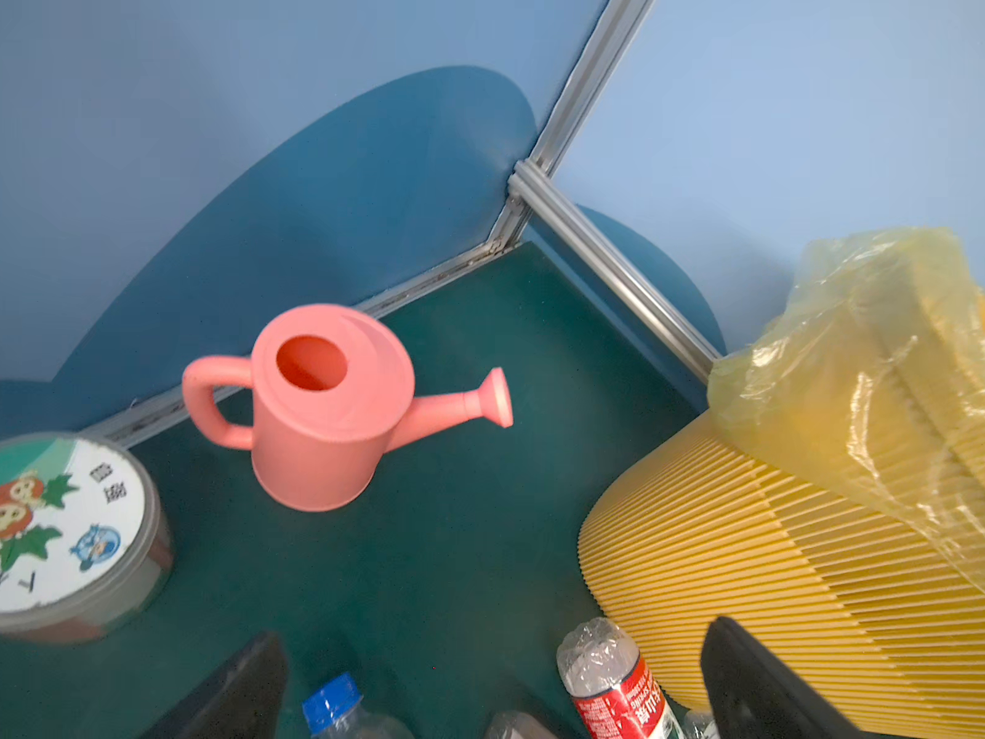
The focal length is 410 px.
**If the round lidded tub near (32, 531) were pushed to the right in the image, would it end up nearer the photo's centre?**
yes

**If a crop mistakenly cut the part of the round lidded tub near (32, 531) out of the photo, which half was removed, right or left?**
left

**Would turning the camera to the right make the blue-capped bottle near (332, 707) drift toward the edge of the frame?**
yes

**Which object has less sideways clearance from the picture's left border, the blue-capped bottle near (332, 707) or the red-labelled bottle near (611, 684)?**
the blue-capped bottle

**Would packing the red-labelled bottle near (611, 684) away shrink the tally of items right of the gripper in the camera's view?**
yes

